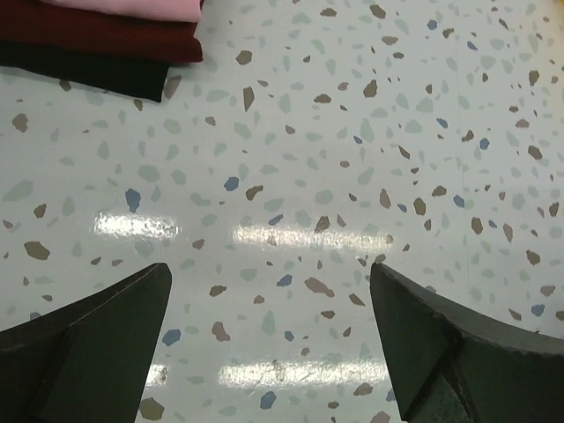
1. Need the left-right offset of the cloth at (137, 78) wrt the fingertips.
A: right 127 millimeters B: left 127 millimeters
B
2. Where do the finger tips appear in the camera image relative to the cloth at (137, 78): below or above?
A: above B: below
B
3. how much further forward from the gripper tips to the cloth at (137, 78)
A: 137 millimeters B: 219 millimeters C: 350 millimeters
B
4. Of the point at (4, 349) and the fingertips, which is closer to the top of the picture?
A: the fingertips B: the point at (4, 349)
A
